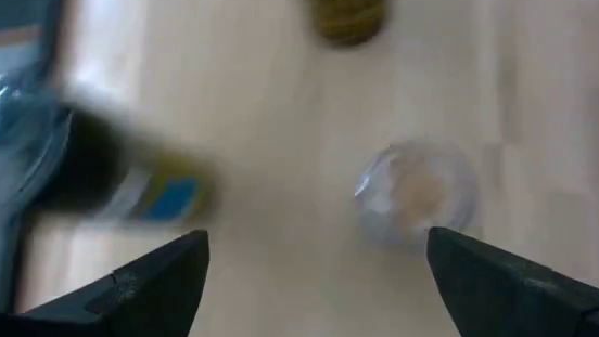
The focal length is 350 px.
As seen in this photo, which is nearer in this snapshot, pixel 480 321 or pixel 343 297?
pixel 480 321

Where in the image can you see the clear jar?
(416, 193)

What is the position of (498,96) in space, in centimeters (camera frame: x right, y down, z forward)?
(17.3, -6.2, 31.2)

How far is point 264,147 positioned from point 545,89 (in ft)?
0.823

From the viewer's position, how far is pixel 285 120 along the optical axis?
0.343m

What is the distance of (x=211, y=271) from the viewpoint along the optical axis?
0.329 meters

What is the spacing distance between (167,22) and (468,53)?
31.3 cm

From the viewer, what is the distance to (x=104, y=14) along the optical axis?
1.347 ft

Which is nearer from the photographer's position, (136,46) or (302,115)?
(302,115)

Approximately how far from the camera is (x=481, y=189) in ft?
0.982

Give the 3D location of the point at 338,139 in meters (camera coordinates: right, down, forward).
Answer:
(0.036, -0.027, 0.330)

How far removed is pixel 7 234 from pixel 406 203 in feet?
1.391

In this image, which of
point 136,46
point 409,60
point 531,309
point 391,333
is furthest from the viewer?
point 136,46

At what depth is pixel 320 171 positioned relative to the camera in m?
0.327

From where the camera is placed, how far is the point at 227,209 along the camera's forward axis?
1.106 feet

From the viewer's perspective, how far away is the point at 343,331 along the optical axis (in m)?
0.297

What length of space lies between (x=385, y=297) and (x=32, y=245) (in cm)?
37.8

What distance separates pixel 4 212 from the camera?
37.9 centimetres
